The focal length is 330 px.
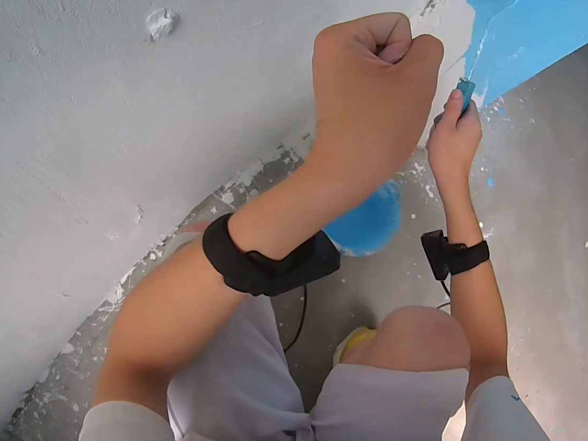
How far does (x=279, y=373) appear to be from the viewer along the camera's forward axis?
12.64 inches

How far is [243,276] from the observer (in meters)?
0.20

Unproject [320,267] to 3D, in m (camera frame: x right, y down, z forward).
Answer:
(0.020, 0.035, 0.242)

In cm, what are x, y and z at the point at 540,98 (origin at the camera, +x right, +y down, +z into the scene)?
(91.5, -50.1, 92.1)

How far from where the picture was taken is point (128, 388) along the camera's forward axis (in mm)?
221

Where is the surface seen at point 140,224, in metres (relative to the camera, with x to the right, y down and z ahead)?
(-0.233, 0.002, 0.454)

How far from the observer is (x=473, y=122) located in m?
0.36

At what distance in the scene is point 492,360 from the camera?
33.2 cm

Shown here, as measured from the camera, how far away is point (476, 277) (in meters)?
0.36

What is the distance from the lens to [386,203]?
0.61 meters

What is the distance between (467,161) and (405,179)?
0.40 meters

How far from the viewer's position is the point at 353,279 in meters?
0.71

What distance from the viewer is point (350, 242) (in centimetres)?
59.6

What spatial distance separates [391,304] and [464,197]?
40.9 centimetres
